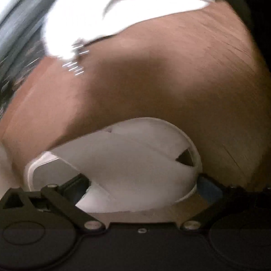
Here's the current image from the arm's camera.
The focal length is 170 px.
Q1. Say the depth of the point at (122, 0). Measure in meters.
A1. 0.173 m

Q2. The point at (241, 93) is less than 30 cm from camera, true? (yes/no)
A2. yes

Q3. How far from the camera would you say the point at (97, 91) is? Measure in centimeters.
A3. 20.5 cm

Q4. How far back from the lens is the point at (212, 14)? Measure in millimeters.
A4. 167 mm

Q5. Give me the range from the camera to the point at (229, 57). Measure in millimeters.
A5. 159 mm

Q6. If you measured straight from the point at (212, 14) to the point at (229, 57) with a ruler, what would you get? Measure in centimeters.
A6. 7.5 cm

